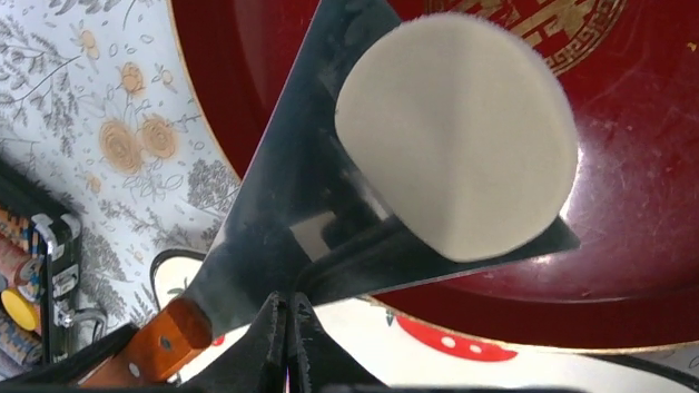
What depth does the camera see the dough at? I need it in cm.
Answer: 9.7 centimeters
Find the true width of the dough. I need it in cm.
Answer: 4.1 centimeters
I need the actual distance from the round glossy dark-red plate @ (641, 35) to the dough @ (454, 119), not the on-screen one. I need it in cm.
Answer: 12.3 centimeters
Give me the range from the camera to the round glossy dark-red plate. I need it in cm.
Answer: 16.6 centimeters
